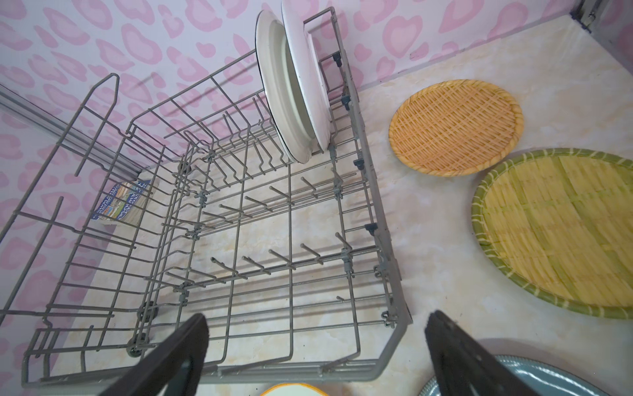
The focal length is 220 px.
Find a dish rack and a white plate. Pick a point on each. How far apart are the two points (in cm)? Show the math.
Dish rack: pixel (256, 242), depth ≈ 42.1 cm
White plate: pixel (291, 118), depth ≈ 28.3 cm
Difference in the image plane ≈ 19.1 cm
Depth difference = 42.1 - 28.3 = 13.8 cm
Distance = sqrt(difference in the image plane^2 + depth difference^2) = sqrt(19.1^2 + 13.8^2) = 23.6 cm
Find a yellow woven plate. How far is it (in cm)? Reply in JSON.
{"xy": [456, 128], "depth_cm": 35.2}
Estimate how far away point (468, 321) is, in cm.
25.2
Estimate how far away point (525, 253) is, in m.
0.245
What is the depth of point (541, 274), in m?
0.230
